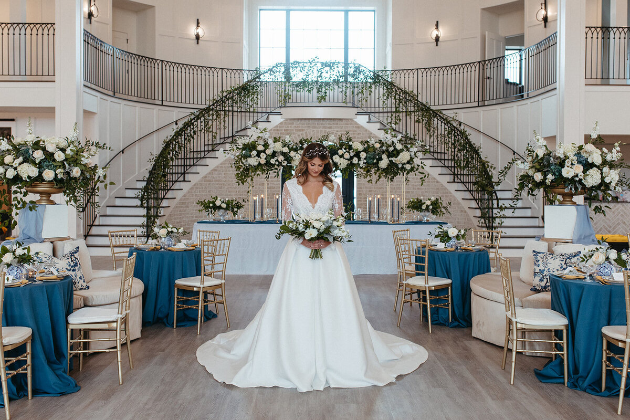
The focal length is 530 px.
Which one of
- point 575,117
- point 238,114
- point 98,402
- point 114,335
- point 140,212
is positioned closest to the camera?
point 98,402

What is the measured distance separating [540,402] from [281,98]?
10815 mm

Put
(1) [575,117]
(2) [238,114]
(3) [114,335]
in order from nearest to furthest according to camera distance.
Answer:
(3) [114,335] → (1) [575,117] → (2) [238,114]

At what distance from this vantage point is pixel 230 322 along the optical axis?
5652 mm

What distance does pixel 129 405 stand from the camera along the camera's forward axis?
345 centimetres

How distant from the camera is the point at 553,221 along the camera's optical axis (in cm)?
563

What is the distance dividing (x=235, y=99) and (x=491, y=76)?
6468mm

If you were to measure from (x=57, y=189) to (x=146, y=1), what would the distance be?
996cm

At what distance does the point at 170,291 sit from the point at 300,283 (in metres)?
2.28

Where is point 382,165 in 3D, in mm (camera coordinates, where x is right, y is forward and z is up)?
(1089, 8461, 719)

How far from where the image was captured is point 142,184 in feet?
41.2

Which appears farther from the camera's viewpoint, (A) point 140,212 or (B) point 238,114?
(B) point 238,114

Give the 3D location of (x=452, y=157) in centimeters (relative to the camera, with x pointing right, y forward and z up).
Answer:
(314, 1206, 119)

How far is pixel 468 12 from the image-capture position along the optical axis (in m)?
13.9

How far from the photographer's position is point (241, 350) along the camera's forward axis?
14.0ft

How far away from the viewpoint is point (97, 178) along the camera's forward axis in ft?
19.9

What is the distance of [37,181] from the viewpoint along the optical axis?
201 inches

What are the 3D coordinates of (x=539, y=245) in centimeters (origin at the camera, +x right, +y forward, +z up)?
(228, 535, -36)

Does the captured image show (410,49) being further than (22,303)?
Yes

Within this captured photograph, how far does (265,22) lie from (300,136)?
15.9 feet

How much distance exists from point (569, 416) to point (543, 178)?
292cm

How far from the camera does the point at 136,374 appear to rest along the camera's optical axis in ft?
13.3

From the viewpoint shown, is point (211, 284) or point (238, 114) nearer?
point (211, 284)
